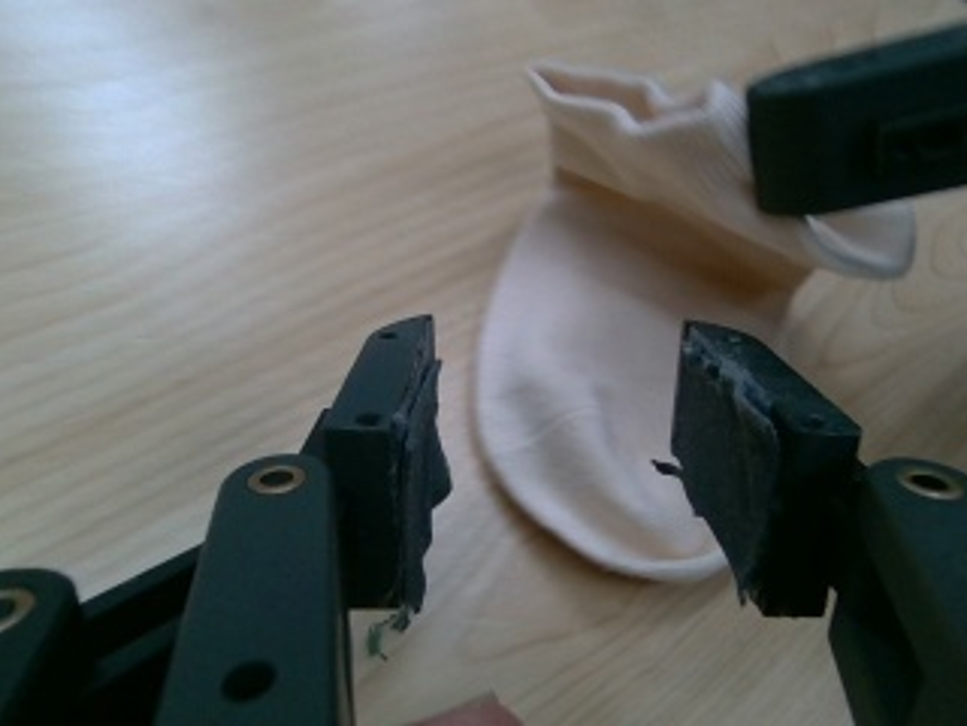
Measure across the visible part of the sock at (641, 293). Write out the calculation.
Real span ≈ 8.5 cm
Endpoints: (514, 499), (745, 126)
Span in the image = √((745 − 514)² + (499 − 126)²) = 439 px
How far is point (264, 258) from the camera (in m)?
0.165
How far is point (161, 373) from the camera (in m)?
0.138
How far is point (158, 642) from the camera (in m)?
0.064
